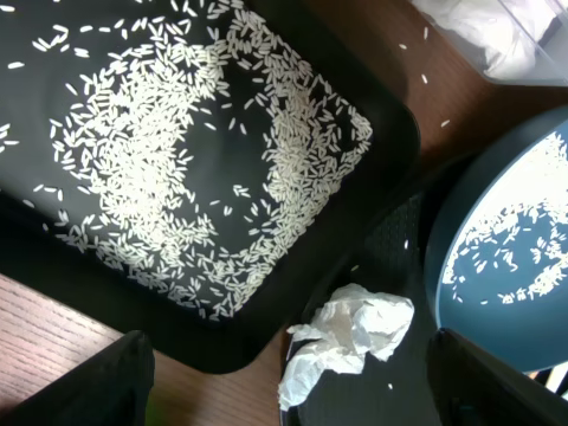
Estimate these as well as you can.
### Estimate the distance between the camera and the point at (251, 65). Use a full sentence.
The photo places the point at (251, 65) at a depth of 0.212 m.

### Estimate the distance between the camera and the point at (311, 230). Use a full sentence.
The photo places the point at (311, 230) at a depth of 0.247 m.

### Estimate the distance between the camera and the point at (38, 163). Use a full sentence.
The photo places the point at (38, 163) at a depth of 0.204 m.

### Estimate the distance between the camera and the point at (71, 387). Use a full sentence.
The photo places the point at (71, 387) at a depth of 0.067 m.

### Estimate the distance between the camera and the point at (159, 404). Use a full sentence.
The photo places the point at (159, 404) at a depth of 0.268 m.

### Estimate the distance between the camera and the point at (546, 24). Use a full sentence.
The photo places the point at (546, 24) at a depth of 0.201 m.

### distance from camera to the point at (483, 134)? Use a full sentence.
Relative to the camera, the point at (483, 134) sits at a depth of 0.264 m.

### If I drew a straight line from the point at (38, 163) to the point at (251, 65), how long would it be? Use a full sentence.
A string stretched from the point at (38, 163) to the point at (251, 65) would measure 0.125 m.

